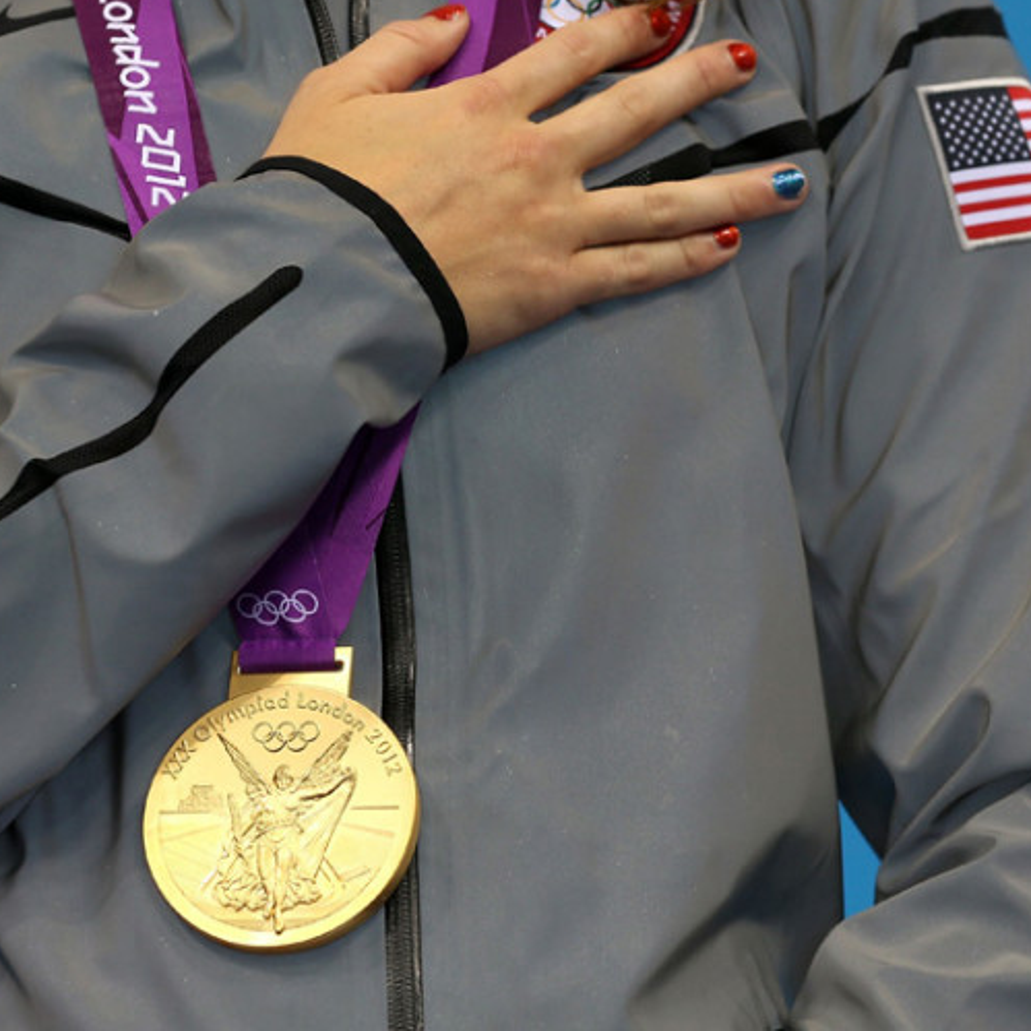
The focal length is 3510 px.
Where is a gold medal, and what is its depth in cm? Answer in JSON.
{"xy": [282, 813], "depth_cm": 106.7}
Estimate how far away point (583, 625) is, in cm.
108.9
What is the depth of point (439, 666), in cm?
108.4
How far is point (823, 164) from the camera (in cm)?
115.5
